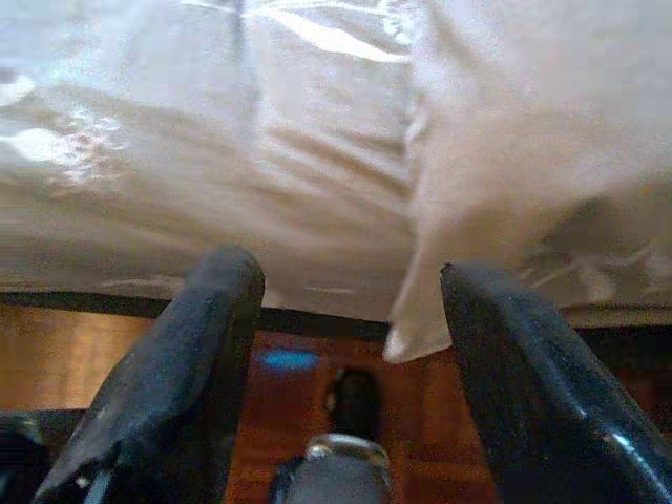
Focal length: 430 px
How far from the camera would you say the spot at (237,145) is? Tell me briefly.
The depth is 0.254 m.
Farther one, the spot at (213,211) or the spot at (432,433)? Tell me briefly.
That's the spot at (432,433).
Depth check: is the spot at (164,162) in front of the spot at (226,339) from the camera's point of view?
no
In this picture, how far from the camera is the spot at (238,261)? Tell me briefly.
Depth: 0.088 m.
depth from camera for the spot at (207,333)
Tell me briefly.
I'd estimate 0.065 m.
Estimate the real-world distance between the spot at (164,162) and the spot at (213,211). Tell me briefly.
Just about 0.042 m.
